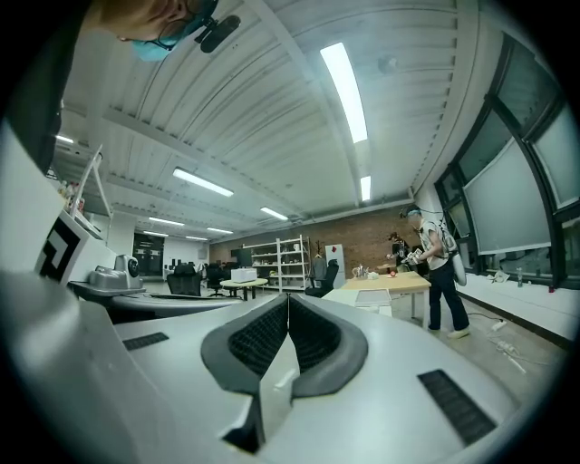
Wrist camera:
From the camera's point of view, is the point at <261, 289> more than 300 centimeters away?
Yes
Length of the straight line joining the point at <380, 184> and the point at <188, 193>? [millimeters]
My estimate is 4978 millimeters.
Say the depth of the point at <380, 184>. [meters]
Roughly 3.182 meters.
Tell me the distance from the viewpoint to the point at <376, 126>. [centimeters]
152.6 centimeters.
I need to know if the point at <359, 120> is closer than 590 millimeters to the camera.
No
